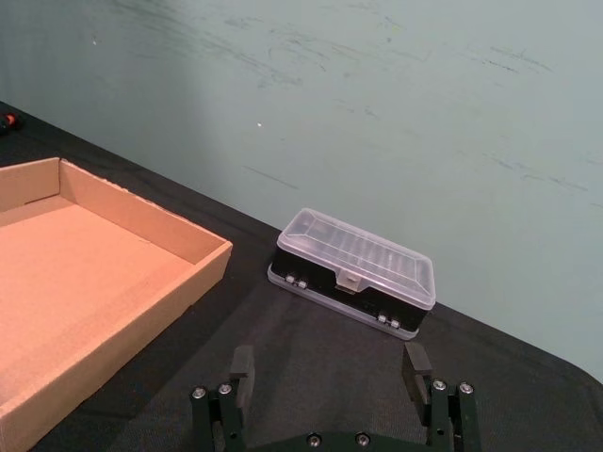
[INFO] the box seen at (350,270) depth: 13.5 inches.
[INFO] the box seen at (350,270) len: 6.0 inches.
